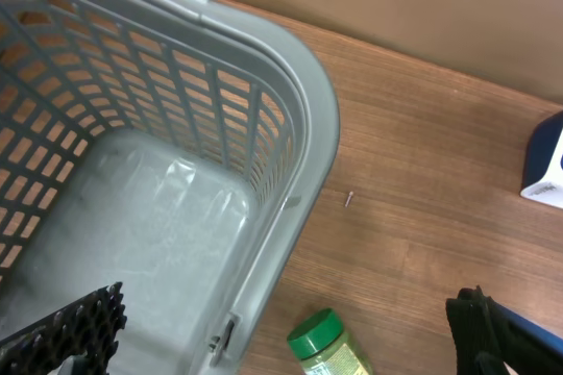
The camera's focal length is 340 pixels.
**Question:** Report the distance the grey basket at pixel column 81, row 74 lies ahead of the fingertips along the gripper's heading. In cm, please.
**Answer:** Roughly 27.4 centimetres

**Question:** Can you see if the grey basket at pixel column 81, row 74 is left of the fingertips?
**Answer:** Yes

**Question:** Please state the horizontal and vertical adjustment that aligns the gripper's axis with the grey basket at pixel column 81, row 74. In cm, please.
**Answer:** 20.0 centimetres to the left; 2.8 centimetres up

